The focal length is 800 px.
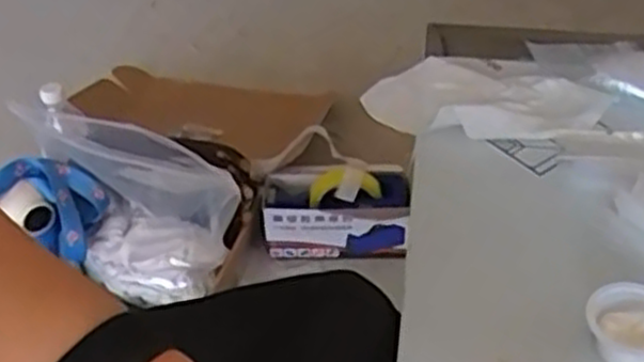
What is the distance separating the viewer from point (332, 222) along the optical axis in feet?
3.667

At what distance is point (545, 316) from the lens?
49.6 centimetres

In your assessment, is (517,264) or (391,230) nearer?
(517,264)

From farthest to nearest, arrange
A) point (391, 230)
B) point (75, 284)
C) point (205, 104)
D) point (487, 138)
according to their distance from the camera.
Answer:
point (205, 104), point (391, 230), point (487, 138), point (75, 284)

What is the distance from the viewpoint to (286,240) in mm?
1134

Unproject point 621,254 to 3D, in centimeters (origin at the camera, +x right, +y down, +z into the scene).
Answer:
(20.0, 4.9, 52.4)

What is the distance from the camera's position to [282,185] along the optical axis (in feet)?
3.755

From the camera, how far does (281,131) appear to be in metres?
1.401

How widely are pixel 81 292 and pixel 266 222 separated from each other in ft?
2.731

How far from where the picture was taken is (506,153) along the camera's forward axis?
2.030 ft

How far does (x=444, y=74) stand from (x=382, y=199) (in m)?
0.440

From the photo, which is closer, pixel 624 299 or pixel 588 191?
pixel 624 299

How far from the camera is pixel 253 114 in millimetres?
1441

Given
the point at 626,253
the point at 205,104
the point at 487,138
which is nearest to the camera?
the point at 626,253

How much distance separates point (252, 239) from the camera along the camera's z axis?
44.45 inches

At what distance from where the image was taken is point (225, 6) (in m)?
1.713

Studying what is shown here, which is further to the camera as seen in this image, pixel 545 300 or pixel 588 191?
pixel 588 191

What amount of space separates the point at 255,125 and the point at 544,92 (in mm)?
820

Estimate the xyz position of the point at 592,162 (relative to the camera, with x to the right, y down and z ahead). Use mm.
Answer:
(206, -14, 599)

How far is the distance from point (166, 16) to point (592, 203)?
4.348 feet

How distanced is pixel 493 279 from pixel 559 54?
0.948 feet

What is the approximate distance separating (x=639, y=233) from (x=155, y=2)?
1400 millimetres

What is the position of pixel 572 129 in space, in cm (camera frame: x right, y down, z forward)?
(19.9, -4.1, 62.5)
